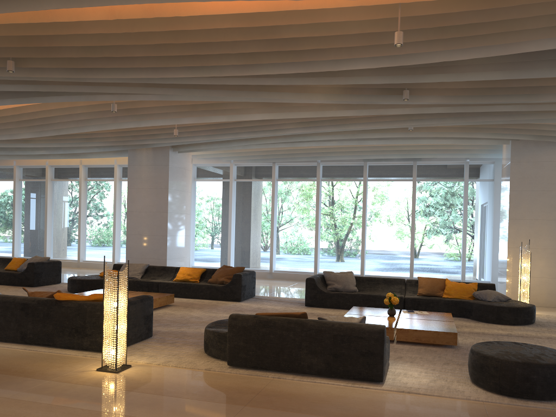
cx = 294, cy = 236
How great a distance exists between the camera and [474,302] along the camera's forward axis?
8473mm

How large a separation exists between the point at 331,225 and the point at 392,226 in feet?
5.82

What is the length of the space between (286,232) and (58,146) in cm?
666

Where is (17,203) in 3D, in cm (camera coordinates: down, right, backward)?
(-117, -988, -1713)

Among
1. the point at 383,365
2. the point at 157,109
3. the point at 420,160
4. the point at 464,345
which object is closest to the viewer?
the point at 383,365

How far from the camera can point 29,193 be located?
17173 millimetres

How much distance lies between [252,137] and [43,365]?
671cm

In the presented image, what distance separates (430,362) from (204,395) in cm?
270

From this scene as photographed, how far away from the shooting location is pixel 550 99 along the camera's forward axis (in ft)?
23.0

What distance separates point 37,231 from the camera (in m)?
17.1

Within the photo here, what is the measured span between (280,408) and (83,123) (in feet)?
27.6

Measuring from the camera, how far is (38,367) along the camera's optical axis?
5.04 m

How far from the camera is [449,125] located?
8.82 m

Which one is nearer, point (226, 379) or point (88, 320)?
point (226, 379)

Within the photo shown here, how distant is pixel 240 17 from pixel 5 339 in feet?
15.9

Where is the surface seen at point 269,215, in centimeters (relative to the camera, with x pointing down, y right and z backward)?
(-65, -79, -1481)

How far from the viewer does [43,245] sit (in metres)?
17.0

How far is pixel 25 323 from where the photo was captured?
5878 mm

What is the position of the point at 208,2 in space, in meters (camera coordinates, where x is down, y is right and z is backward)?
(-2.64, -0.97, -5.43)

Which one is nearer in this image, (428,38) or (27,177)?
(428,38)

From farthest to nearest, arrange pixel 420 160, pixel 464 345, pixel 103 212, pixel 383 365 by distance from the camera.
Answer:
pixel 103 212 → pixel 420 160 → pixel 464 345 → pixel 383 365

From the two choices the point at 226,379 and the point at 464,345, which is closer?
the point at 226,379

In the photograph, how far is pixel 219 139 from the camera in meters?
11.0
